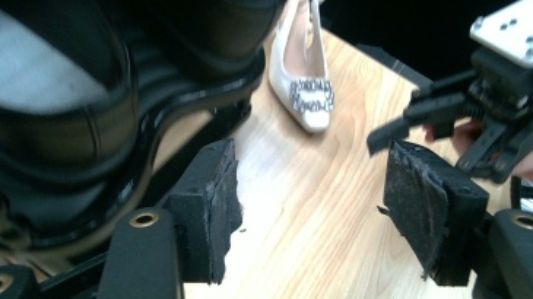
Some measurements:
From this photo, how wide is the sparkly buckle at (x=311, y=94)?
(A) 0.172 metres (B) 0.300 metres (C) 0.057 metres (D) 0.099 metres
C

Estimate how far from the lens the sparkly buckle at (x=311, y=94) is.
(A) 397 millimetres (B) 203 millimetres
A

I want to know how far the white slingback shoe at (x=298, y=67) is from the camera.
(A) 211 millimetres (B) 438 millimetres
B

